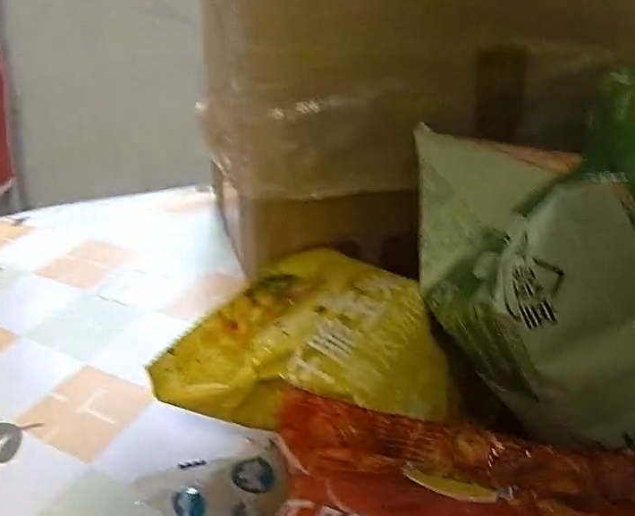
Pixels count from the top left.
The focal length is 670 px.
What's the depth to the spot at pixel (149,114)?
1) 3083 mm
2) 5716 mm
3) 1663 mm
3
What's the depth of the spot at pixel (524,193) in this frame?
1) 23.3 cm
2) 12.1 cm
1
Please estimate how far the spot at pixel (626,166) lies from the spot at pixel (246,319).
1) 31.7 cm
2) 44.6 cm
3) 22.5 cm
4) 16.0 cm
4
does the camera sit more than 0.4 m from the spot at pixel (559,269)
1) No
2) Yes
1
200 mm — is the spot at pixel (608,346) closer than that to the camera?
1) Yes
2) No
1
